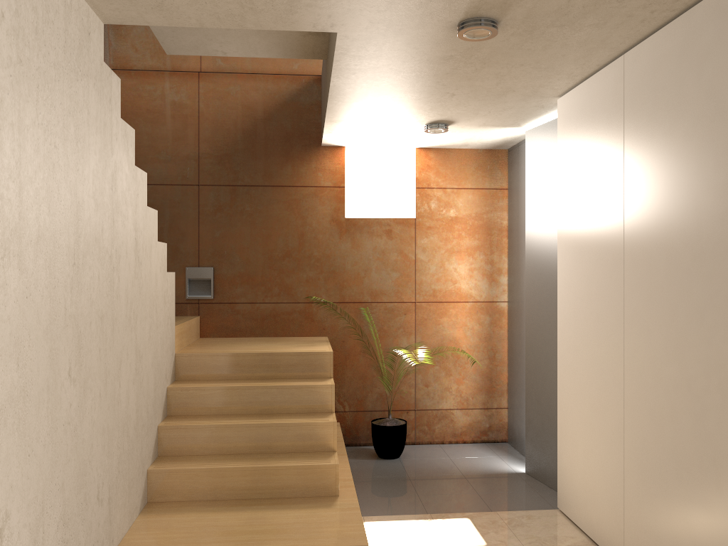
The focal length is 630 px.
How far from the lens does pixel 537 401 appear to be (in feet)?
14.6

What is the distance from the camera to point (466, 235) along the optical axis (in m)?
5.40

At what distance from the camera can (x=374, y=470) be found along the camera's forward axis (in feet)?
15.3

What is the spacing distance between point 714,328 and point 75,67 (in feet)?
8.48

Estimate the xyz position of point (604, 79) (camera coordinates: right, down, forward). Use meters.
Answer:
(1.23, -0.99, 3.22)

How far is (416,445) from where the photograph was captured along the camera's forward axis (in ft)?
17.5

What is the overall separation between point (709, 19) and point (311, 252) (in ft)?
11.4

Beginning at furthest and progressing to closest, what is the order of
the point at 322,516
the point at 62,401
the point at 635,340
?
1. the point at 322,516
2. the point at 635,340
3. the point at 62,401

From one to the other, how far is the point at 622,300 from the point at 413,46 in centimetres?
157

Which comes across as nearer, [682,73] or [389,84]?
[682,73]

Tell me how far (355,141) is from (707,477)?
3.56 metres

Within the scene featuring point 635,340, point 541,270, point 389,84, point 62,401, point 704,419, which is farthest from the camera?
point 541,270

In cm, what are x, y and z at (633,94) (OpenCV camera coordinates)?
(126, -83, 293)

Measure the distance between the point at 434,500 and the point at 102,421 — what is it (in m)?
2.24

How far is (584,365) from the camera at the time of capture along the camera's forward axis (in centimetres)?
346

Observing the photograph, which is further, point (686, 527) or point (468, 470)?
point (468, 470)

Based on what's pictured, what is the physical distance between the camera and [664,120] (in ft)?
8.81

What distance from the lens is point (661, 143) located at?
2.71m

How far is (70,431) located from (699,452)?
93.9 inches

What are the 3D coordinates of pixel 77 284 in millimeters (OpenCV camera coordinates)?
(-1084, 44, 2388)

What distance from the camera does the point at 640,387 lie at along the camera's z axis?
2879 mm

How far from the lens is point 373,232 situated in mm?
5325
